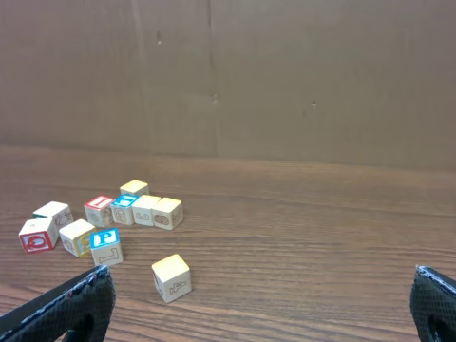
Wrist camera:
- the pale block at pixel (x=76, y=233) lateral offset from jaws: 22.0 cm to the left
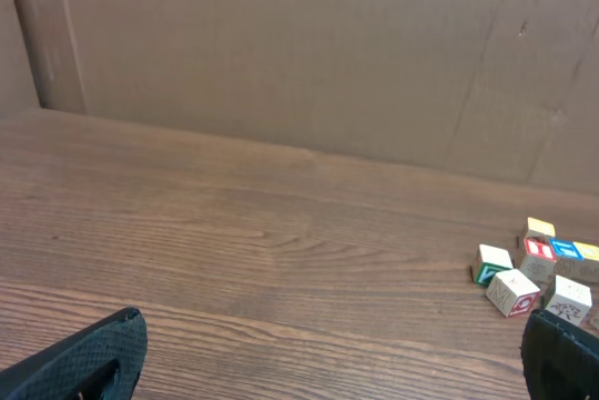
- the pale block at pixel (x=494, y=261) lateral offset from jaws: 16.8 cm to the right
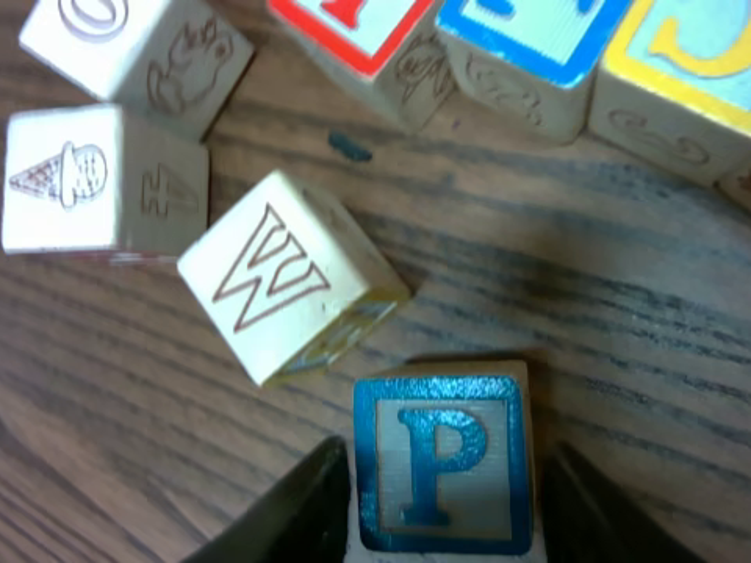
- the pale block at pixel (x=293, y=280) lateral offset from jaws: 2.8 cm to the left
